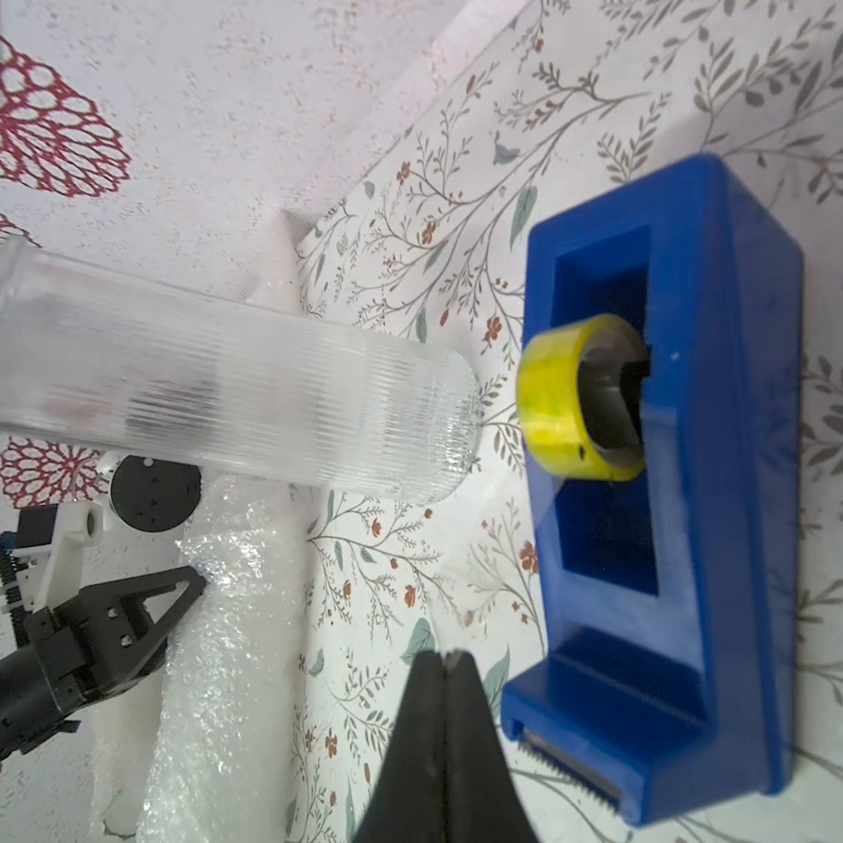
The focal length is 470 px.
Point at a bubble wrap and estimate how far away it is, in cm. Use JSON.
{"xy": [218, 794], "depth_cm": 32.0}
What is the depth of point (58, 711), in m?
0.318
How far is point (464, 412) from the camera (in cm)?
25.4
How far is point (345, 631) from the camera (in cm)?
33.5
